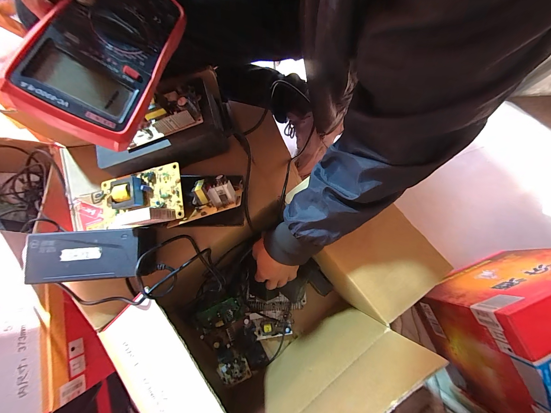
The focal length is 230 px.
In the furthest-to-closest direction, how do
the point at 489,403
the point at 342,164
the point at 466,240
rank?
1. the point at 466,240
2. the point at 489,403
3. the point at 342,164

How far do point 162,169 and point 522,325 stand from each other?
616 mm

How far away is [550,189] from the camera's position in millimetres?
768

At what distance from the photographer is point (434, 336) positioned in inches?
23.86

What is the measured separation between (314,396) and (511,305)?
1.197ft

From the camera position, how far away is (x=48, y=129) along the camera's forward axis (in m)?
0.41

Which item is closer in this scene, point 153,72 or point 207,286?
point 153,72

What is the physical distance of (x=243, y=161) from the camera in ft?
1.39

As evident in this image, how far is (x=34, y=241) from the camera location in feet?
1.02

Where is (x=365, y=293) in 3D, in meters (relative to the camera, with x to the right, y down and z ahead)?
(0.150, 0.145, 0.384)

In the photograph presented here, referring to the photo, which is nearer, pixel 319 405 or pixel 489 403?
pixel 319 405

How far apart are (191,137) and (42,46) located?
173 mm

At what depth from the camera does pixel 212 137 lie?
1.177 feet

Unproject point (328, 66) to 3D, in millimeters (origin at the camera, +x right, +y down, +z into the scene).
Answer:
(60, -157, 259)

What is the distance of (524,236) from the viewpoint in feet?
2.23

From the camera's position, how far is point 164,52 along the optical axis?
0.24 meters

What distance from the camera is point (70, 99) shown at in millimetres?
191

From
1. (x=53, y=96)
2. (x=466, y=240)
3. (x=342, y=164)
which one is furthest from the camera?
(x=466, y=240)

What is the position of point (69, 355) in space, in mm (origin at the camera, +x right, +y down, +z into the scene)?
(-350, 253, 394)

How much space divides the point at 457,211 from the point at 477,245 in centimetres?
10.8

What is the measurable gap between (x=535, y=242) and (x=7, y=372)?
116.5 centimetres

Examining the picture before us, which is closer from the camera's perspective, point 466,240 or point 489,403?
point 489,403

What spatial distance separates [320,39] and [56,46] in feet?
0.73
